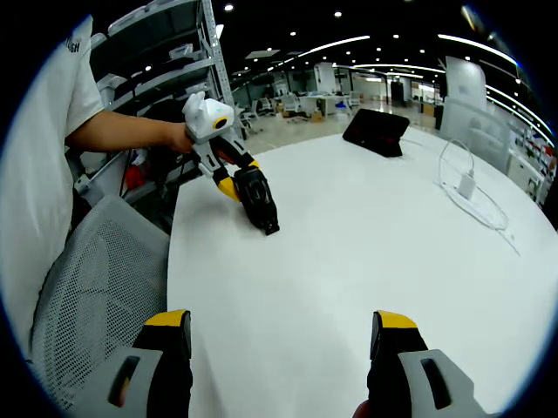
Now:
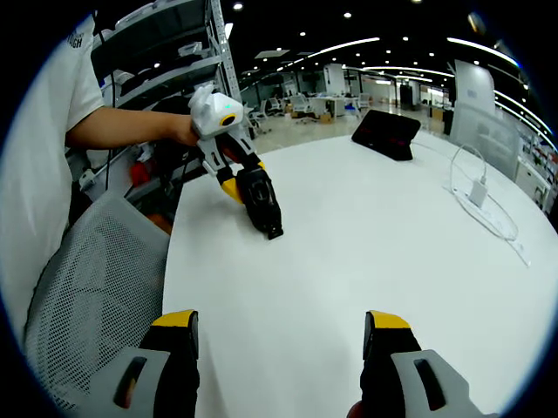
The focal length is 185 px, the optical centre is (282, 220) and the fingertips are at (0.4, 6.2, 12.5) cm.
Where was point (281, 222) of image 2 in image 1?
[277, 219]
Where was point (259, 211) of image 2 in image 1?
[256, 209]
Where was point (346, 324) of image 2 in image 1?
[342, 323]
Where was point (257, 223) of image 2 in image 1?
[255, 220]
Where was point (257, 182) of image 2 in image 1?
[254, 181]
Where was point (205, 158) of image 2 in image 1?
[200, 160]
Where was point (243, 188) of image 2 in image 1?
[240, 187]
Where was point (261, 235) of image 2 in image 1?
[258, 232]
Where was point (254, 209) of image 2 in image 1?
[251, 207]
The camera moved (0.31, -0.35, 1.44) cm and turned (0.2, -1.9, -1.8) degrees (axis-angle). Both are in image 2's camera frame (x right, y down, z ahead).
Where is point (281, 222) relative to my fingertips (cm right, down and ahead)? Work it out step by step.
Same point in image 1: (277, 219)
Lens distortion: small
Corrected for the turn = (277, 219) rotated by (-0.2, 1.9, 1.8) degrees = (283, 220)
Disparity in x = 283 − 281 = 2 px, too small to triangulate
Estimated depth ≈ 28.5 cm
Right of the camera = (x − centre x) × depth ÷ focal length = (281 − 282) × 28.5 ÷ 185 = -0.2 cm
Down from the camera = (y − centre y) × depth ÷ focal length = (222 − 220) × 28.5 ÷ 185 = 0.3 cm
From the fingertips = (right, down, depth) − fingertips = (-0.2, 0.3, 28.5) − (0.4, 6.2, 12.5) = (-0.6, -5.9, 16.0) cm
If I closed now, would that point be between the fingertips? no
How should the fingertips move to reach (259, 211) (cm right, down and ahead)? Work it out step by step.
Same point in image 1: (256, 209)
Lens distortion: small
Corrected for the turn = (256, 209) rotated by (-0.2, 1.9, 1.8) degrees = (263, 209)
Disparity in x = 263 − 259 = 4 px, too small to triangulate
Estimated depth ≈ 27.0 cm
Right of the camera = (x − centre x) × depth ÷ focal length = (259 − 282) × 27.0 ÷ 185 = -3.4 cm
Down from the camera = (y − centre y) × depth ÷ focal length = (211 − 220) × 27.0 ÷ 185 = -1.3 cm
From the fingertips = (right, down, depth) − fingertips = (-3.4, -1.3, 27.0) − (0.4, 6.2, 12.5) = (-3.8, -7.5, 14.5) cm
If I closed now, would that point be between the fingertips? no
